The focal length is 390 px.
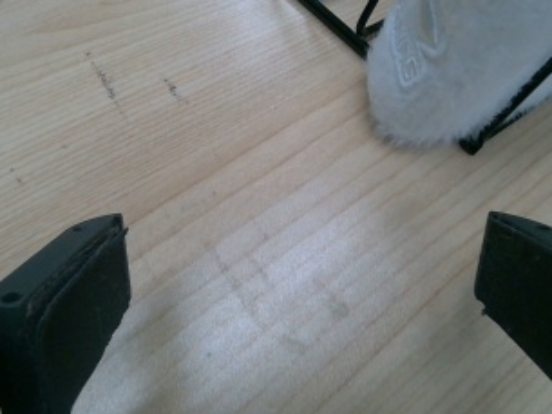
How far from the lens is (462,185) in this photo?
0.135 m

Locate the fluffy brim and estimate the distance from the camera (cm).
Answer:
(455,76), 12.1 cm

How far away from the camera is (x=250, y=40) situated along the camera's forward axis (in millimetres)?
163

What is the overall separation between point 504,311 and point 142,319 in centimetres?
9.4

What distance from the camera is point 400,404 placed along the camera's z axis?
10.6cm

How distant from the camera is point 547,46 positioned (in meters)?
0.111

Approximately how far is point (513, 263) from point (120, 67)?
5.91 inches

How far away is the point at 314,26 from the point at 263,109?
0.049 m

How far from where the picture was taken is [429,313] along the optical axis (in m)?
0.116

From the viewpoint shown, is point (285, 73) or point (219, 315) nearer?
point (219, 315)

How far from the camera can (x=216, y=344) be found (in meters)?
0.112

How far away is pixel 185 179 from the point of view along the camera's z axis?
13.4cm

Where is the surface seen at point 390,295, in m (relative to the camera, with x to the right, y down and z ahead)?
(0.034, 0.026, 0.118)

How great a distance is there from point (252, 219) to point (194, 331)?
0.039 metres

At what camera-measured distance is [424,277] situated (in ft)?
0.396

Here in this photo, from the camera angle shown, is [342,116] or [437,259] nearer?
[437,259]

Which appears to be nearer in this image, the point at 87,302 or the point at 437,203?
the point at 87,302

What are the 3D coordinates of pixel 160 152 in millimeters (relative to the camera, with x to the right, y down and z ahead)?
(-42, -19, 139)
